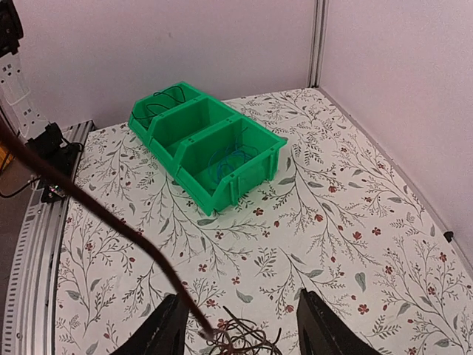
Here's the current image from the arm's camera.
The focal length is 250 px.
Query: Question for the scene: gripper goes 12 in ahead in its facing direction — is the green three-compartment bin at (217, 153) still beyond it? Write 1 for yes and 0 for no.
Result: 1
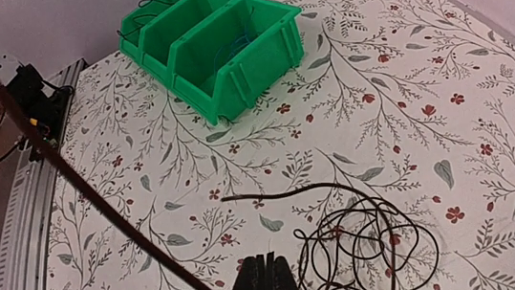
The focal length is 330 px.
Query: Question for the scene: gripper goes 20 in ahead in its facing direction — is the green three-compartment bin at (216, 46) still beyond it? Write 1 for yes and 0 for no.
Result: 0
